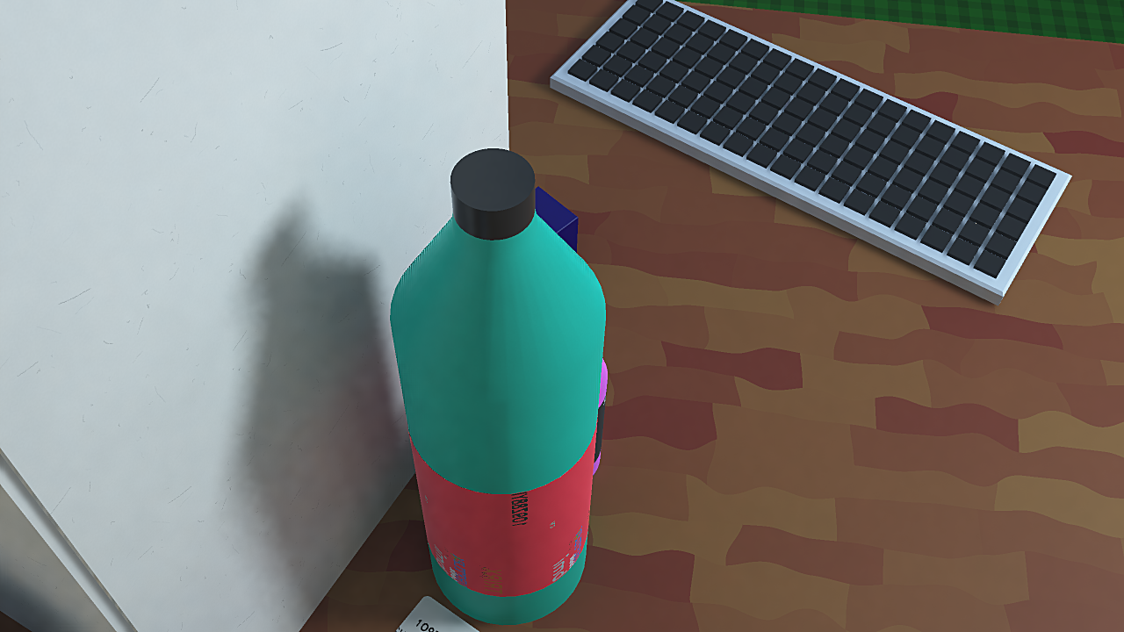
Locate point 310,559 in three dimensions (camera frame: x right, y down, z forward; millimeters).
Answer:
(-130, 126, 609)

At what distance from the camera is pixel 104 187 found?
348 mm

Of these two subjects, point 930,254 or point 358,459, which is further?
point 930,254

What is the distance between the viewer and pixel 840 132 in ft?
2.764

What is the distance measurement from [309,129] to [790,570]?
0.384m

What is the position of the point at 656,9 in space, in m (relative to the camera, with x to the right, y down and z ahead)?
(0.074, -0.241, 0.923)

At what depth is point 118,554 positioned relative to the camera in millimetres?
441

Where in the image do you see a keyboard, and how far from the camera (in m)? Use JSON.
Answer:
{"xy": [818, 141], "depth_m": 0.839}

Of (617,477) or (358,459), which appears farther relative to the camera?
(617,477)

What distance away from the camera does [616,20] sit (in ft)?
2.998

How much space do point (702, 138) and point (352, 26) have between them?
1.468 feet

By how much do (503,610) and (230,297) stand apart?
0.267 metres

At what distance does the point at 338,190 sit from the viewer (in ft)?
1.550

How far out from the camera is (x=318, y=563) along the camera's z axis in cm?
62.0

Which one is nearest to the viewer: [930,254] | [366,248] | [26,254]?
[26,254]

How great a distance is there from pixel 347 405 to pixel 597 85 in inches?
15.37

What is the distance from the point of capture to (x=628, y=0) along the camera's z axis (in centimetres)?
92.9

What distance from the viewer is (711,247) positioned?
80.0 cm
